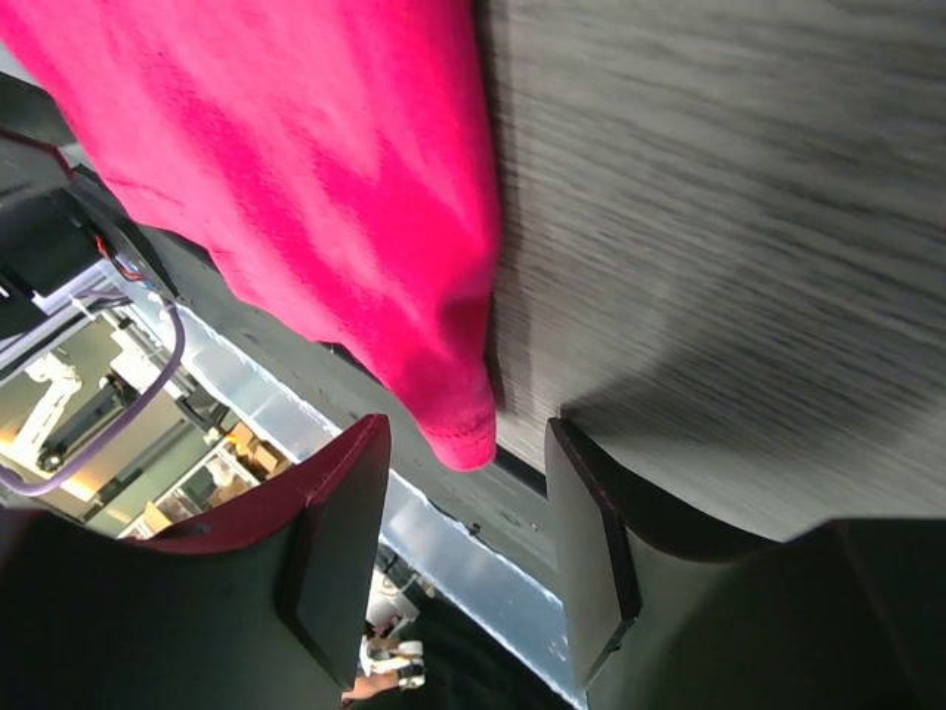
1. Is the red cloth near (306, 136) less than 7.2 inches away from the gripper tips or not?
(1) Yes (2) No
(1) Yes
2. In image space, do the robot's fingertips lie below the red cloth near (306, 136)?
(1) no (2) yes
(2) yes
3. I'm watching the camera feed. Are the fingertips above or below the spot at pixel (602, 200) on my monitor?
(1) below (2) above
(1) below
